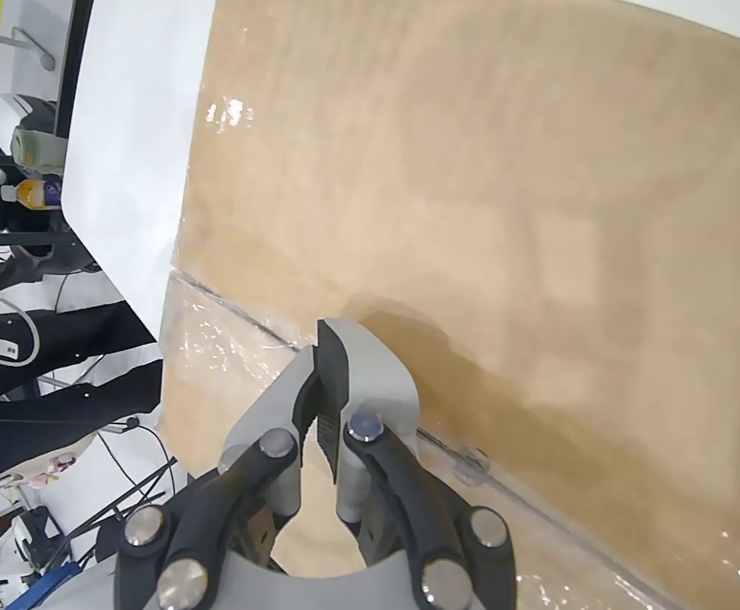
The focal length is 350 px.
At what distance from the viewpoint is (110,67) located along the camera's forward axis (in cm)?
38.0

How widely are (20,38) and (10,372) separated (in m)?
1.67

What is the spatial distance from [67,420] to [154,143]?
70.9 cm

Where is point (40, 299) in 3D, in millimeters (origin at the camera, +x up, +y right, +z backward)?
(25, -1554, -1484)

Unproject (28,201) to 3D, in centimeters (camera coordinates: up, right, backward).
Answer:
(21.4, -69.7, -64.3)

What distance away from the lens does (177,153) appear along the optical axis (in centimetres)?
36.1

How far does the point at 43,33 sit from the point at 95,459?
6.365 feet

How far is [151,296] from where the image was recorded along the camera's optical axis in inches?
17.19

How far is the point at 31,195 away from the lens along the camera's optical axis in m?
0.65

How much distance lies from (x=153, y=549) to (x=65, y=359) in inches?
38.61

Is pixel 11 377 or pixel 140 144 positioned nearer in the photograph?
pixel 140 144

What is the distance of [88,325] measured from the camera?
2.622ft

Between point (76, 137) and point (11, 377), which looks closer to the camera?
point (76, 137)

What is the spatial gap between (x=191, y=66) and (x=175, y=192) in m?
0.12

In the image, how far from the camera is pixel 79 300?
55.19 inches

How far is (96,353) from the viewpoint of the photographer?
0.82 meters

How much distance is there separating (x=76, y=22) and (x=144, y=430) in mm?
1372

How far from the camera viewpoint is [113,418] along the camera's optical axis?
2.667 feet

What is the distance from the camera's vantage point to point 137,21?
1.144ft

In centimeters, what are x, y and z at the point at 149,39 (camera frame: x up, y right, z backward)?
(27.7, -22.9, -34.6)
